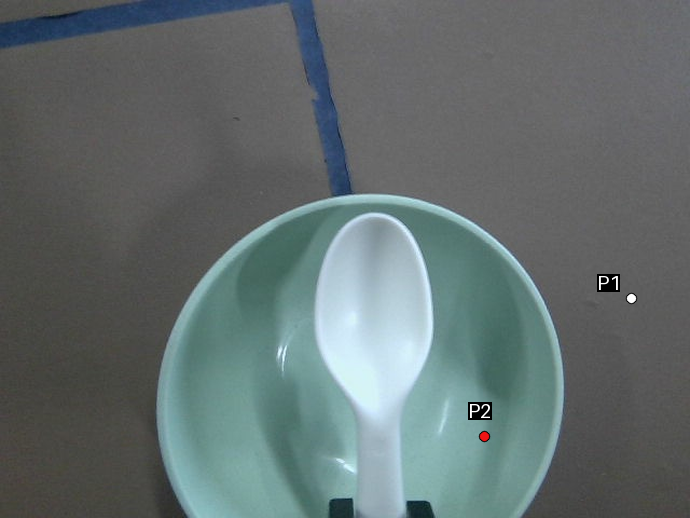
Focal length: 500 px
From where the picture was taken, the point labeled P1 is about 24 centimeters away.
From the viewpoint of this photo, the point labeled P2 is 20 centimeters away.
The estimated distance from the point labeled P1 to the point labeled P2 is 11 centimeters.
